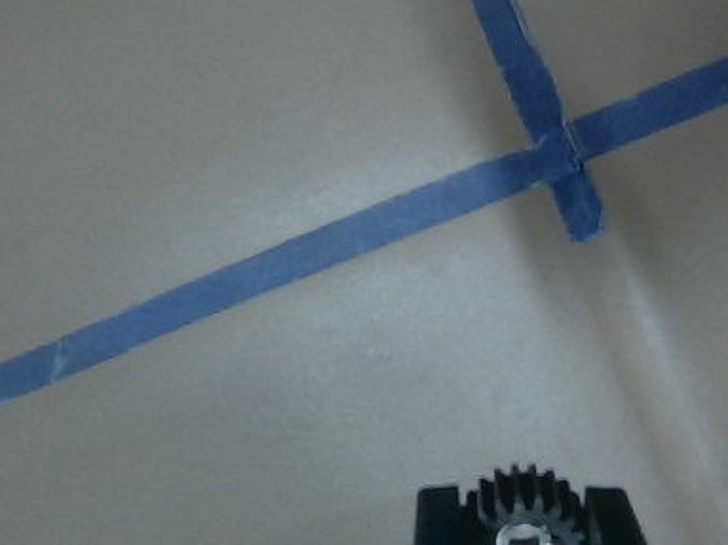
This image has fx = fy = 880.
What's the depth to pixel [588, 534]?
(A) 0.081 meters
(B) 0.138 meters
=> B
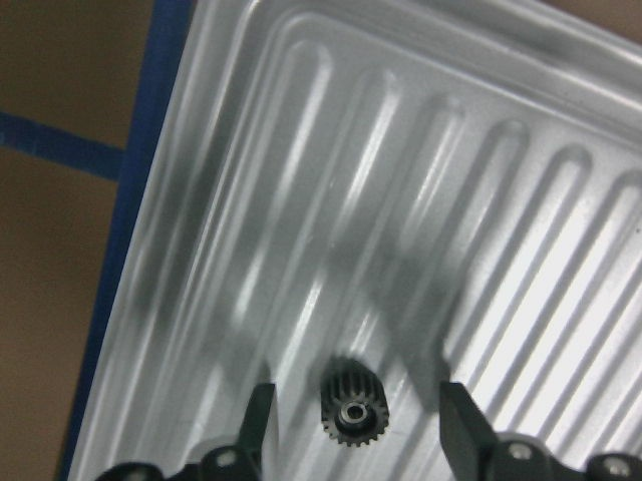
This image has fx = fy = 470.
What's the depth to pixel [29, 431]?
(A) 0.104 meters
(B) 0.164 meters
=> B
